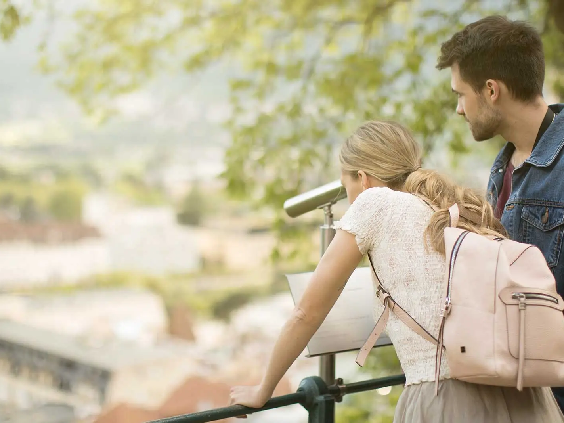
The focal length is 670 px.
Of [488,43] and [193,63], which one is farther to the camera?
[193,63]

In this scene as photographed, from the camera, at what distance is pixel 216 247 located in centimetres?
3561

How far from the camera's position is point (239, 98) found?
6370mm

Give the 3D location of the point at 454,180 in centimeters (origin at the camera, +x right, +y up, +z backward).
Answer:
(35, 6, -134)

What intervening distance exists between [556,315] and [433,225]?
10.0 inches

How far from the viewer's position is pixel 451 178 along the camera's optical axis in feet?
4.40

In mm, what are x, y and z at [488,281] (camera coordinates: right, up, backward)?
(349, -118, -1137)

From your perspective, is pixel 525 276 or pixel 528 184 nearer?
pixel 525 276

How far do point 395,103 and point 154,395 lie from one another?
863 inches

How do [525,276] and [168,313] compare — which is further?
[168,313]

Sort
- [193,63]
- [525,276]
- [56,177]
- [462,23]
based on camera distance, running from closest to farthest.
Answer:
[525,276], [462,23], [193,63], [56,177]

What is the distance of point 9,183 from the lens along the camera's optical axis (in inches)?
1153

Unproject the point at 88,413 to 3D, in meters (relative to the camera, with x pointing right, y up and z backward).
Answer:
(-6.13, -6.39, -21.21)

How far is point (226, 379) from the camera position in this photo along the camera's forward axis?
87.0 ft

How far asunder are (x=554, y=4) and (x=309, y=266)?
19.5 feet

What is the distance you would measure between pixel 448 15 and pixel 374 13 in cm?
66

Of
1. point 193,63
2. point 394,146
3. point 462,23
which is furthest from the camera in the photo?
point 193,63

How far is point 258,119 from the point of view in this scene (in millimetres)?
6136

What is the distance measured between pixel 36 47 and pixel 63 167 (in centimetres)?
2883

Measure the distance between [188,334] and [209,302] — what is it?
2.26 meters

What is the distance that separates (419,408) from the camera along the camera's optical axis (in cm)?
122

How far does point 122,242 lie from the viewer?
115ft

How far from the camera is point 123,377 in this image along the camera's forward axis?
2401 cm
